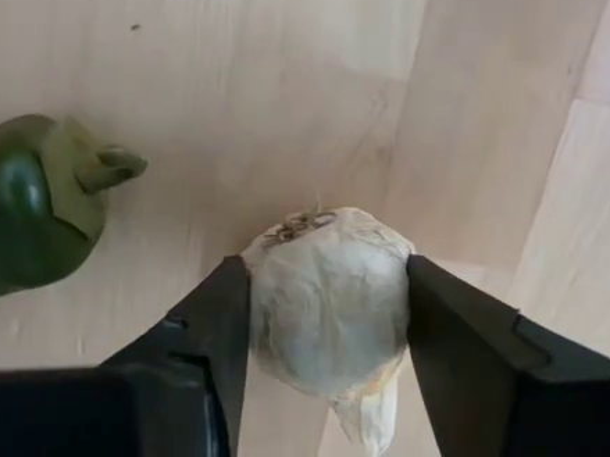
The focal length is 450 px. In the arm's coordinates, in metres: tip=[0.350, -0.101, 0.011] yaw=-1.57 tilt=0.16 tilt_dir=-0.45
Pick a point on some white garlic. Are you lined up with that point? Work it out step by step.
White garlic: at (331, 295)
Spot straight below the gripper: (322, 284)
Error right in the image ≈ -0.001 m
Error up in the image ≈ 0.005 m, ignoring height (the point only appears below the landing spot because of the viewpoint)
Image right, in the arm's axes = (cos(yaw), sin(yaw)) = (cos(-1.57), sin(-1.57)) = (0.001, -1.000)
Image up, in the arm's axes = (-sin(yaw), cos(yaw)) = (1.000, 0.001)
Move = error right × image right + error up × image up = -0.001 × (0.001, -1.000) + 0.005 × (1.000, 0.001) = (0.005, 0.001) m
Goal = tip + move = (0.350, -0.101) + (0.005, 0.001) = (0.355, -0.100) m
Distance to move = √(0.005² + 0.001²) = 0.005 m
Lined up (within 0.02 m)? 0.005 < 0.02, so yes
